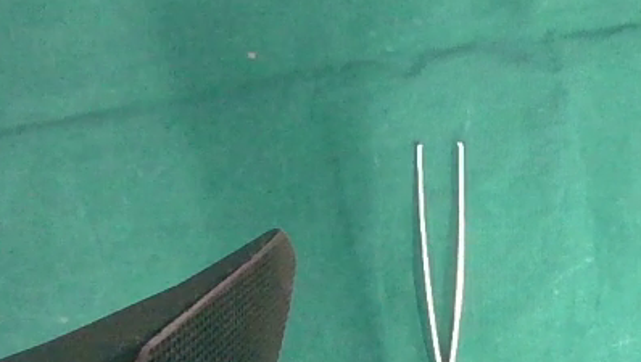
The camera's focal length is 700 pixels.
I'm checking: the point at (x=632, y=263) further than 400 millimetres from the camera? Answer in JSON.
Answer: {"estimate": false}
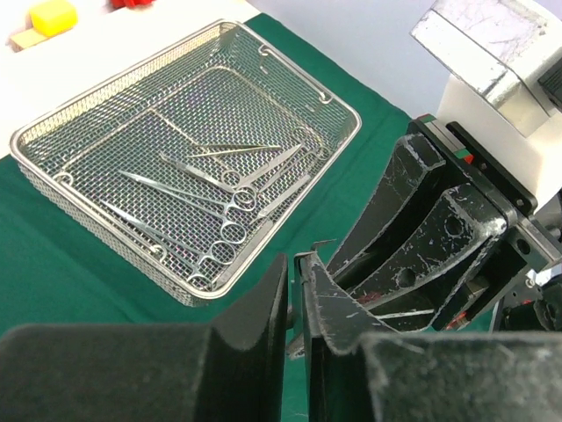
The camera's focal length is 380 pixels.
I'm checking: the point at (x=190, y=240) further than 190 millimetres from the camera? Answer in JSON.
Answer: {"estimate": true}
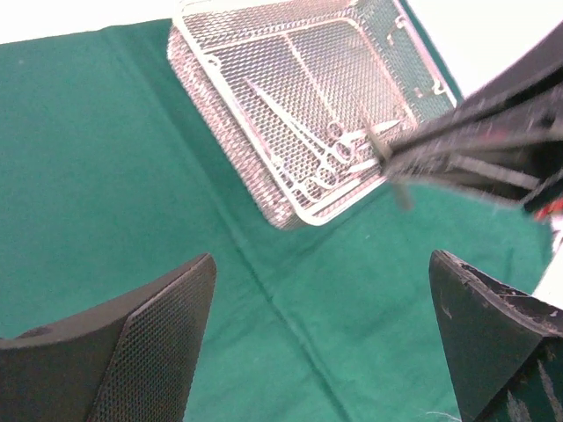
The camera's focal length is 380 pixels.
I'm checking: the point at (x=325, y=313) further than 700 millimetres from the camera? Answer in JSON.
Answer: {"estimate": false}
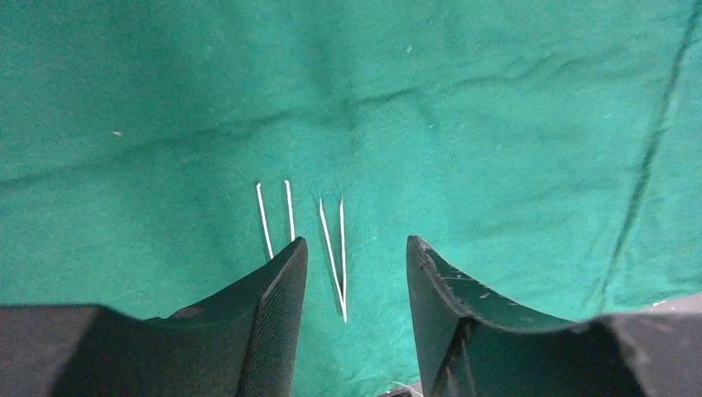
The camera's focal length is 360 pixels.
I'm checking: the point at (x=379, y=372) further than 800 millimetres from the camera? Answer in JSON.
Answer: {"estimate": false}
